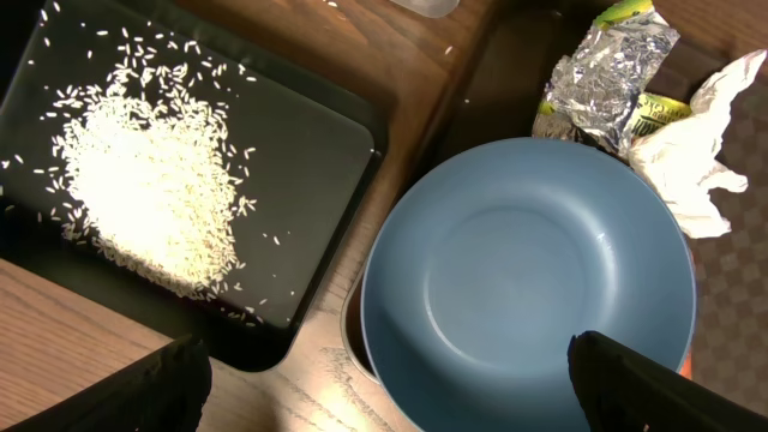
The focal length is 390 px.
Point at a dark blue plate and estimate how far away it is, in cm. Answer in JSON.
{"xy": [527, 264], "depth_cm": 27.7}
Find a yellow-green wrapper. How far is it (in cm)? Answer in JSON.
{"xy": [654, 111], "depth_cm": 26.0}
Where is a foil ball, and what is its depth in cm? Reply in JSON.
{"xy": [606, 72], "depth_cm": 23.2}
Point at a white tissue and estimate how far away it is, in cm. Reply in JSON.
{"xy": [695, 156], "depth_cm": 24.7}
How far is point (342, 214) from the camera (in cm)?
27.5
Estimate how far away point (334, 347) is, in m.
0.286
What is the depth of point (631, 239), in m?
0.252
